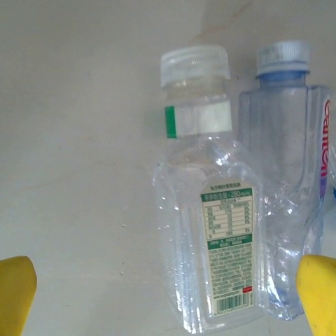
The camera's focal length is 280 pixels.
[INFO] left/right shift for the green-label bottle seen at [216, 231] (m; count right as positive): 0.028
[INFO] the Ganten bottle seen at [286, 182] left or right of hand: right
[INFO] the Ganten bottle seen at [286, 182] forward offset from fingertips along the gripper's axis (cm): 8.1
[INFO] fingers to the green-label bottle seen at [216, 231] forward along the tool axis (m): 0.050
